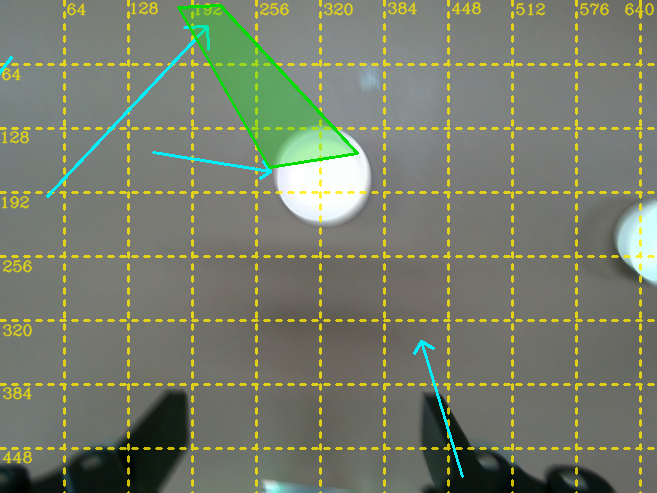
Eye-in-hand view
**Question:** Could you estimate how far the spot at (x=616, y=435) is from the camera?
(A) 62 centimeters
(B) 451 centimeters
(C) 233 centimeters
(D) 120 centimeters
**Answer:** A

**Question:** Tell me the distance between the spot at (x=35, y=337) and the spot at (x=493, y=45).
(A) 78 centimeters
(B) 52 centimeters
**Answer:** A

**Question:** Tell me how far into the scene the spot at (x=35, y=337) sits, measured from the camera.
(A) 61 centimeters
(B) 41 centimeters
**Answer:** A

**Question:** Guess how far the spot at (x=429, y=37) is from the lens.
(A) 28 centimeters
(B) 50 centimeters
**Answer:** B

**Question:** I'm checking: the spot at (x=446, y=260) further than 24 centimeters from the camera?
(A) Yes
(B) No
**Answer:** A

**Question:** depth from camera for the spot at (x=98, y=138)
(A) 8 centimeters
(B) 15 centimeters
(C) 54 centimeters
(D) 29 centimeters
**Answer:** C

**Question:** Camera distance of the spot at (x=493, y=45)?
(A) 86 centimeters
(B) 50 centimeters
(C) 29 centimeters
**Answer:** B

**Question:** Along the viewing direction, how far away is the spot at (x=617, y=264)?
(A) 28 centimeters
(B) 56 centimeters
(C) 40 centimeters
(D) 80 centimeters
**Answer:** B

